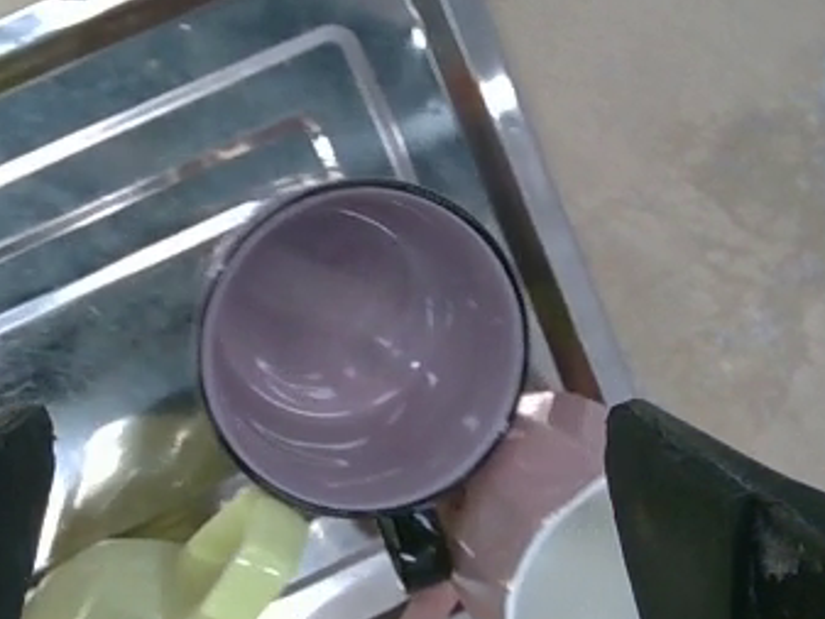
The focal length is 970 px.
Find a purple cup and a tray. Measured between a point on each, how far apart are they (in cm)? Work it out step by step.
Purple cup: at (363, 341), depth ≈ 33.4 cm
Tray: at (6, 206), depth ≈ 31.7 cm
Difference across the image ≈ 12.7 cm
Depth difference = 33.4 - 31.7 = 1.7 cm
Straight-line distance = sqrt(difference across the image^2 + depth difference^2) = sqrt(12.7^2 + 1.7^2) = 12.8 cm
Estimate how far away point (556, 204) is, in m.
0.335
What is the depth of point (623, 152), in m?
0.346
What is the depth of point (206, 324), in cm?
24.4
